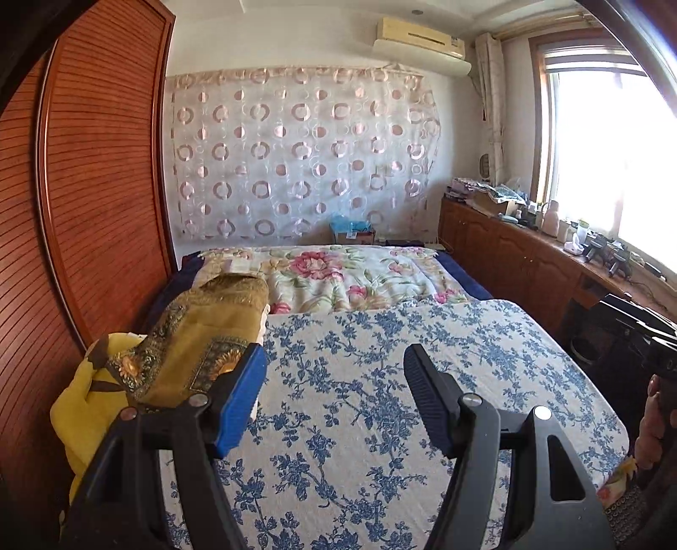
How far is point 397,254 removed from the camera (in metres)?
1.478

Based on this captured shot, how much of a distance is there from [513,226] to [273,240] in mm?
1837

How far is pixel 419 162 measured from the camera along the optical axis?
196.8cm

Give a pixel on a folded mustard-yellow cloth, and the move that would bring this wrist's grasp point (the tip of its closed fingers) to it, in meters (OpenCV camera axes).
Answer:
(199,334), offset (-0.187, 0.039, 0.185)

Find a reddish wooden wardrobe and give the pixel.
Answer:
(85, 212)

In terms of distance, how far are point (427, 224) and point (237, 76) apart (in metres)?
2.095

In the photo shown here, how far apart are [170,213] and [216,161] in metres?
0.598

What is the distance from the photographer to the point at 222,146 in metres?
1.689

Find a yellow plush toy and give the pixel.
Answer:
[85, 406]

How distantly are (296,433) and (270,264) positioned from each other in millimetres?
1093

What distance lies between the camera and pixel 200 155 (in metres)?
1.681

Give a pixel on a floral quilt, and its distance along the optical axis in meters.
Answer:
(339, 275), 1.187 meters

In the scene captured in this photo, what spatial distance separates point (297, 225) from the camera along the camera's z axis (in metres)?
2.095

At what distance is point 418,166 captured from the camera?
1983 millimetres

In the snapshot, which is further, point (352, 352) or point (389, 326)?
point (389, 326)

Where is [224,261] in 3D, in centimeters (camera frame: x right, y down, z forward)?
(-55.4, -9.6, 121.0)

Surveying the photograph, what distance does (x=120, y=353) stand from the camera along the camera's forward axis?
0.804 ft

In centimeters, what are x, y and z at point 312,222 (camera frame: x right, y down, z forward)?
(-20.0, -48.3, 210.4)

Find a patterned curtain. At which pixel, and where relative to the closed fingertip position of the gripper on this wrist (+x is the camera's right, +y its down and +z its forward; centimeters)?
(296, 161), offset (-30.7, -96.6, 173.2)

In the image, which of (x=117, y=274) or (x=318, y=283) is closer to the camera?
(x=117, y=274)

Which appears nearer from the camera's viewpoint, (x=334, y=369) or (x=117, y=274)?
(x=334, y=369)

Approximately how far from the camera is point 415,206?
2.149 m

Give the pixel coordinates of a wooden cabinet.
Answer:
(529, 262)
